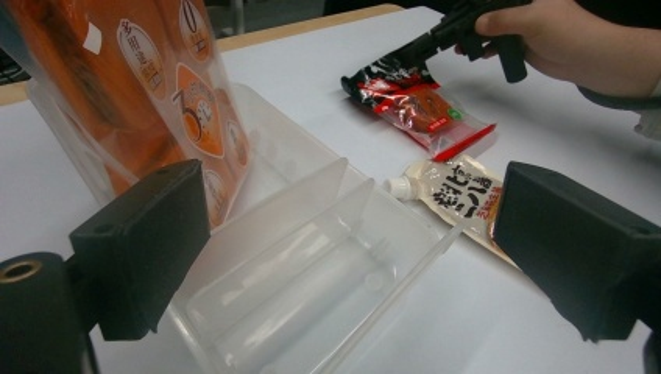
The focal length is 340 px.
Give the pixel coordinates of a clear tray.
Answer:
(312,257)

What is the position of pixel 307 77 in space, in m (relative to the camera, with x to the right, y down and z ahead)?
(-0.028, -0.135, 0.415)

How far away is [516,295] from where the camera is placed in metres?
0.240

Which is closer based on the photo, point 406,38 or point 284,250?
point 284,250

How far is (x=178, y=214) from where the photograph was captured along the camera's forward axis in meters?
0.080

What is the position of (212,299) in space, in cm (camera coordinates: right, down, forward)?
(-5.9, 5.7, 16.9)

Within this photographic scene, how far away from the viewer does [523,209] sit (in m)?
0.086

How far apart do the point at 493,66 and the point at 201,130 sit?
0.467m

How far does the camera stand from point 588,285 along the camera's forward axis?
7.0 centimetres

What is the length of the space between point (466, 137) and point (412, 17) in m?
0.372

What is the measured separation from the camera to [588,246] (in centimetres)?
7.0

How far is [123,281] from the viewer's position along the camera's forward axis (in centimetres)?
6.3

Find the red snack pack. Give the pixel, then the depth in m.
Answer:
(424, 109), 0.357 m

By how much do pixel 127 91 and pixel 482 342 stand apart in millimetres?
240

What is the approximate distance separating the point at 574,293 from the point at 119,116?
0.528ft

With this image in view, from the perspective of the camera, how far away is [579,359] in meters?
0.214

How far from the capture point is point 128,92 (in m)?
0.139

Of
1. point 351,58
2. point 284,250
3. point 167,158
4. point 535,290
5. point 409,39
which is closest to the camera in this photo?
point 167,158

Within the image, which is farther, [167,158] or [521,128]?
[521,128]
